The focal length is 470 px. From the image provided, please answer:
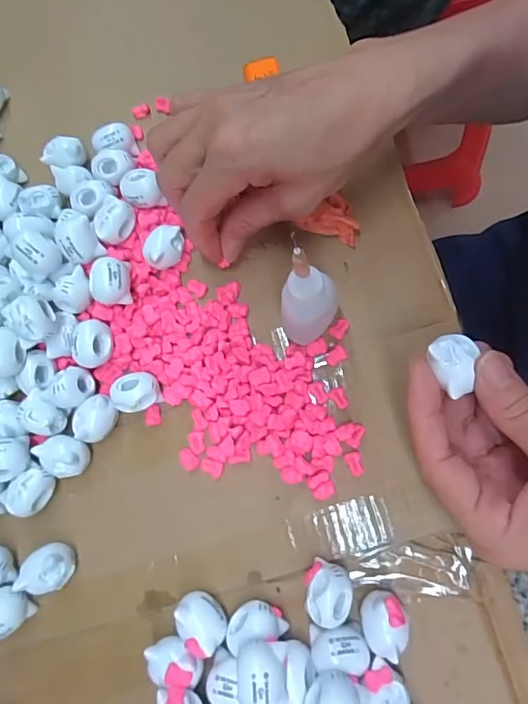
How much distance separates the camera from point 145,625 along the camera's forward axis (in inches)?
9.68

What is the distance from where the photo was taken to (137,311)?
27.1 centimetres

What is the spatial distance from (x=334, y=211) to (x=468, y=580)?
0.203 m

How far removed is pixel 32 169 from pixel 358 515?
455mm

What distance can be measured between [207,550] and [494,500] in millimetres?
141

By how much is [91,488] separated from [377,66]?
0.851 feet

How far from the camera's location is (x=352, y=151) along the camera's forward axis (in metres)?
0.212

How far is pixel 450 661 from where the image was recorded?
0.221m

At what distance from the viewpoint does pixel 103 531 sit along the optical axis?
0.256 metres

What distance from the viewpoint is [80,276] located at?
0.263m

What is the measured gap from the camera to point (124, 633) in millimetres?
246

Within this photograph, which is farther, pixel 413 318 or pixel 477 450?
pixel 413 318

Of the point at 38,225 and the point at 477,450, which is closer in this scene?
the point at 477,450

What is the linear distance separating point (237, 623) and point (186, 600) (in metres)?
0.026

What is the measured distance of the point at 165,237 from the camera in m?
0.262

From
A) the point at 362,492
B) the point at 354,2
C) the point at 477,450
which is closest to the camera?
the point at 477,450

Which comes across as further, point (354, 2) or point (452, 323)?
point (354, 2)

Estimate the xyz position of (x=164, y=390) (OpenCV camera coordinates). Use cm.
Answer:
(-5.6, 2.1, 26.5)

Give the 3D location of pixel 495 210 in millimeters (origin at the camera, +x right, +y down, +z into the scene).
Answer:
(499, -306, 977)

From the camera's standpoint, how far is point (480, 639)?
0.721ft

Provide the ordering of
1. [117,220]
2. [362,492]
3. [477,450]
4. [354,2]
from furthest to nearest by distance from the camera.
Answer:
[354,2], [117,220], [362,492], [477,450]

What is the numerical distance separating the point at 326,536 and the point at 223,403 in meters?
0.085

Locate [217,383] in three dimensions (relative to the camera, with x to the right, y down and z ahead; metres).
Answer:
(-0.025, 0.017, 0.255)
